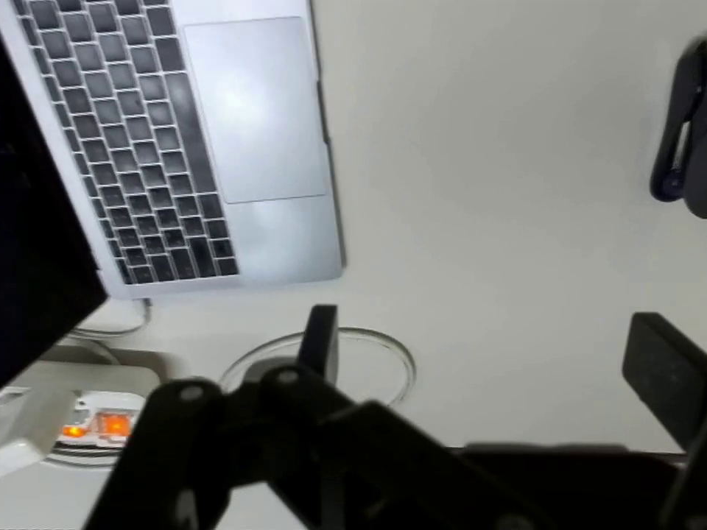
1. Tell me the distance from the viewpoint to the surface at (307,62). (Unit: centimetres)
approx. 40.5 centimetres
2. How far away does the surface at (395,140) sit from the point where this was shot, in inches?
approx. 17.5 inches
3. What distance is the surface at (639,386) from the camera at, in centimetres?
approx. 14.9 centimetres
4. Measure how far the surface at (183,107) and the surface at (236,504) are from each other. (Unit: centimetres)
approx. 50.7 centimetres
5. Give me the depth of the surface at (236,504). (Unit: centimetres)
approx. 69.6 centimetres
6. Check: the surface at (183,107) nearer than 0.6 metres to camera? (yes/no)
yes
